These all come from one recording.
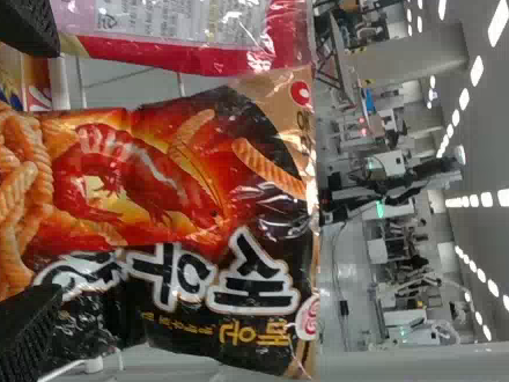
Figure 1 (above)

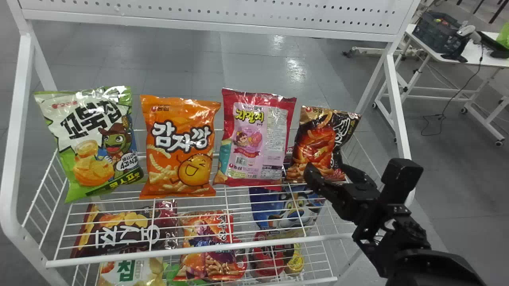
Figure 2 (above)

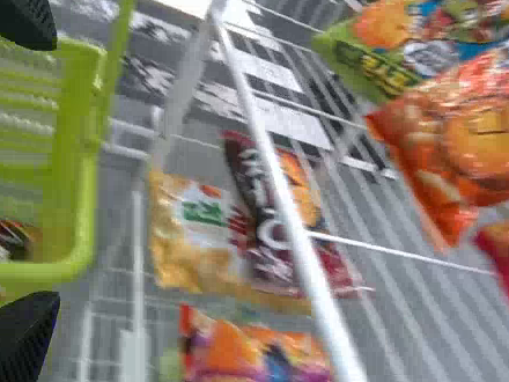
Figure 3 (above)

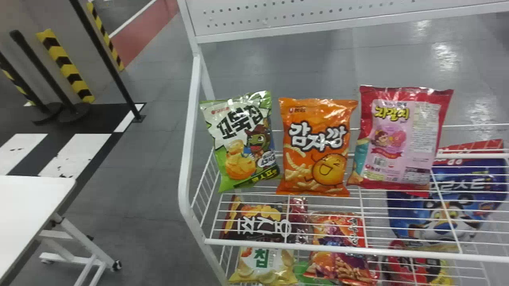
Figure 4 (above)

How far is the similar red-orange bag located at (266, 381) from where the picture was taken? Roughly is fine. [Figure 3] Around 44 cm.
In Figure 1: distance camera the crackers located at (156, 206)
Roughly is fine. Depth: 22 cm.
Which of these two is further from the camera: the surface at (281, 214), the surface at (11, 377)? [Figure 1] The farther one is the surface at (281, 214).
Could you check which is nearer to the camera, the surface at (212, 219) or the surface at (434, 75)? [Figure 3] The surface at (434, 75) is the nearer one.
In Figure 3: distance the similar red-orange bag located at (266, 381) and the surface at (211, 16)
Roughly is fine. ~38 cm
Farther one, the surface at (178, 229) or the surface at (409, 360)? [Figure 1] The surface at (409, 360), I'd say.
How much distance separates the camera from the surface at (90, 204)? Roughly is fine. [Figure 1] Estimated at 22 cm.
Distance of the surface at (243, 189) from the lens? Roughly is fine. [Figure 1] Close to 23 cm.
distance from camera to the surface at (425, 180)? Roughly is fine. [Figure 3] The surface at (425, 180) sits about 34 cm away.
